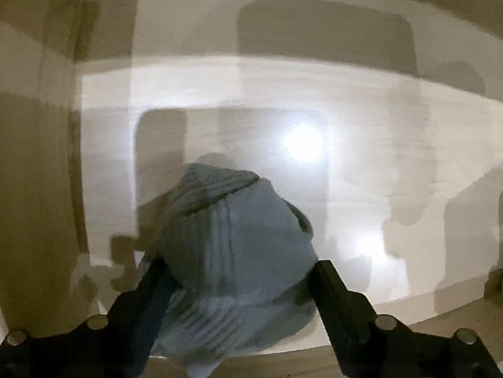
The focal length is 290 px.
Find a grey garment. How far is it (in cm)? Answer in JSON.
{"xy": [239, 251], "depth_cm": 10.4}
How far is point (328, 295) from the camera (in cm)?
9.3
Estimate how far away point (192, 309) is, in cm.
10.5
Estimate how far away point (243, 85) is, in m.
0.126
